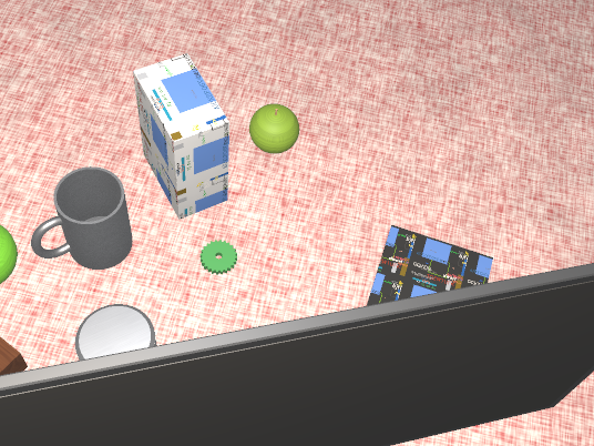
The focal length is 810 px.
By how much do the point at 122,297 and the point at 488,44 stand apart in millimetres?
637

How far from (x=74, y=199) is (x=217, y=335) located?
0.533 metres

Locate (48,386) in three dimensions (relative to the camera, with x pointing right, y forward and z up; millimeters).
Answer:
(-126, 423, -83)

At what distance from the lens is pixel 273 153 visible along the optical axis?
1.029 meters

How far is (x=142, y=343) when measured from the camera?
784 mm

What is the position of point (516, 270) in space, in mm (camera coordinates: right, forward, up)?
(270, 987, -58)

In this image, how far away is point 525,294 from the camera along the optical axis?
474mm

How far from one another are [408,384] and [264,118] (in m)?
0.506

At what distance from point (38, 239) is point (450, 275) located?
462 millimetres

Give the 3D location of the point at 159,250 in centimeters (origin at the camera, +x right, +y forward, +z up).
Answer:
(-16.0, 96.0, -3.2)

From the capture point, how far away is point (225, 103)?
1.078 m

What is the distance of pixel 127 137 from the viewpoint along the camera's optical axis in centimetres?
103.7

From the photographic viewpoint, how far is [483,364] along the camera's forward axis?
22.74 inches

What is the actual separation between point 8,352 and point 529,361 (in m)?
0.525

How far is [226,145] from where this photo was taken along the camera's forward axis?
35.53 inches

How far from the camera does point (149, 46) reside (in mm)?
1116

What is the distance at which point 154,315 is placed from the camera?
918mm
